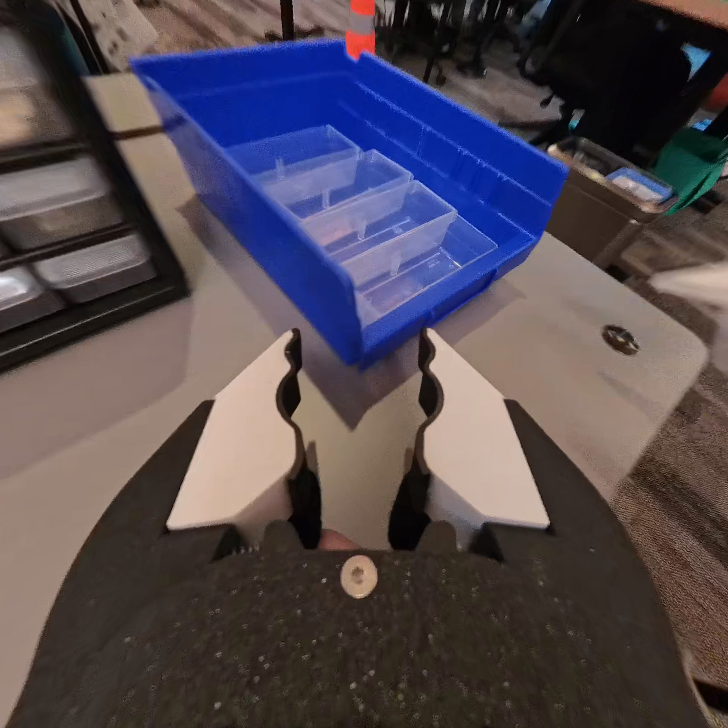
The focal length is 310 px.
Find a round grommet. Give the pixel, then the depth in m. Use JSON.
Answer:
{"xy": [620, 339], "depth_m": 0.286}

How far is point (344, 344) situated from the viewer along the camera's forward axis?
20.4 centimetres

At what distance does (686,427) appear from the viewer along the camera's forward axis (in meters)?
1.00

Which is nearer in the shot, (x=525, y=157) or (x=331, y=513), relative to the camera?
(x=331, y=513)

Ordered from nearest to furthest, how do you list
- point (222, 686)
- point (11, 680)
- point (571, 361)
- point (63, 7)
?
point (222, 686) → point (11, 680) → point (571, 361) → point (63, 7)

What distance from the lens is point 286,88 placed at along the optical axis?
0.31 m

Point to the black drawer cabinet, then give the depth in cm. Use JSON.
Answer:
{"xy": [71, 252], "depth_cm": 18.7}

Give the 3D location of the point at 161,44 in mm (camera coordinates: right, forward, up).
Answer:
(-1341, 2025, 2115)

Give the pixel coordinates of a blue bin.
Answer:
(275, 244)

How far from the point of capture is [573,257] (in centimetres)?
34.2

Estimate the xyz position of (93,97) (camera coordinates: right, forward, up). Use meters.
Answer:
(-0.127, 0.144, 0.125)

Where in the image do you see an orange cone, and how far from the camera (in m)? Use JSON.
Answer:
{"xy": [360, 27], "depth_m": 1.316}

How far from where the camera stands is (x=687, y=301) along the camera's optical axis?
1.31 metres

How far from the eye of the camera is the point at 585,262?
34.1cm

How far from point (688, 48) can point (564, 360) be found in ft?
6.69

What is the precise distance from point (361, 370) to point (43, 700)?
7.49 inches

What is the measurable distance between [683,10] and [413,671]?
153.0cm

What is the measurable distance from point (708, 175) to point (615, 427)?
2179mm

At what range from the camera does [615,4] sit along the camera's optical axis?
117.1cm

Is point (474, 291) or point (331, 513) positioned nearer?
point (331, 513)

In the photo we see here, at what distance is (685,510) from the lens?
2.823ft
